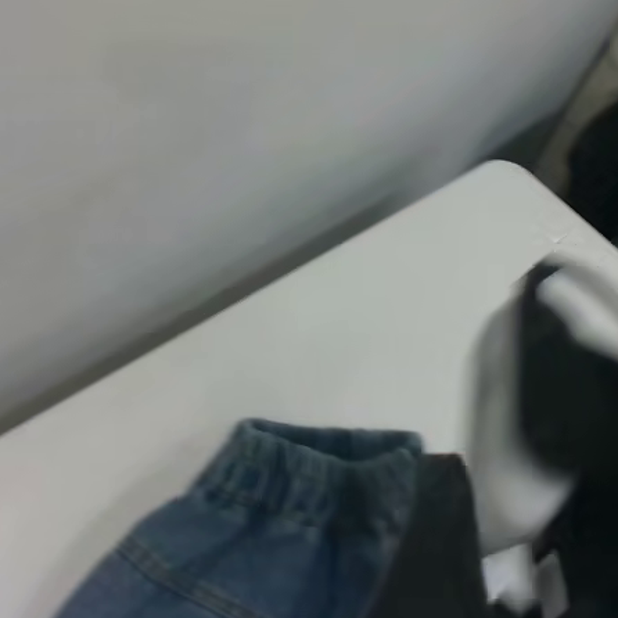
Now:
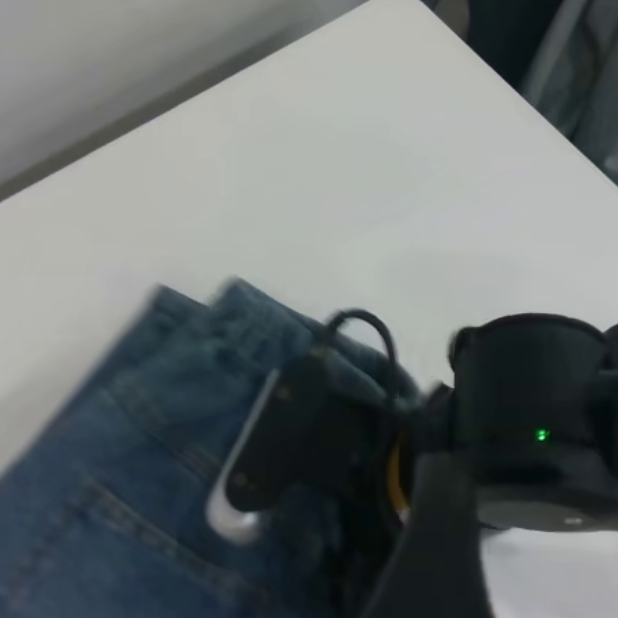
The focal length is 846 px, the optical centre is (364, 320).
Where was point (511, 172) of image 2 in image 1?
[614, 328]
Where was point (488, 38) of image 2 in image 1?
[586, 194]
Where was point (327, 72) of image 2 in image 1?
[435, 235]
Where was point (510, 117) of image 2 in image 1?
[611, 274]
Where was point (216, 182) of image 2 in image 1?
[332, 338]
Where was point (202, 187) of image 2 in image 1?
[320, 344]
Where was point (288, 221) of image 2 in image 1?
[398, 375]
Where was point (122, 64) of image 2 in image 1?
[252, 233]
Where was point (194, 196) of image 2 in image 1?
[312, 352]
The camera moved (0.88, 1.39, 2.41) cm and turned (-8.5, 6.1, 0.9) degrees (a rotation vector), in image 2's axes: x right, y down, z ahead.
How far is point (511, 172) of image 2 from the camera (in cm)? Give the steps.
Same point in image 1: (614, 328)
Lens distortion: small
With the camera's turn undone = (614, 328) rotated by (8.5, -6.1, -0.9) degrees = (520, 200)
Disparity in y = 200 - 172 = 28 px
Pixels from centre = 200 - 320 = -120 px
Depth = (focal length * move down - pixels from centre * move ahead) / disparity = (846 * 1.39 - (-120) * 2.41) / 28 = (1175.94 - (-289.2)) / 28 = 1465.14 / 28 = 52.3 cm
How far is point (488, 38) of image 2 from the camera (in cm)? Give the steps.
Same point in image 1: (586, 194)
Lens distortion: small
With the camera's turn undone = (586, 194) rotated by (8.5, -6.1, -0.9) degrees = (495, 63)
Disparity in y = 63 - 38 = 25 px
Pixels from centre = 63 - 320 = -257 px
Depth = (focal length * move down - pixels from centre * move ahead) / disparity = (846 * 1.39 - (-257) * 2.41) / 25 = (1175.94 - (-619.37)) / 25 = 1795.31 / 25 = 71.8 cm
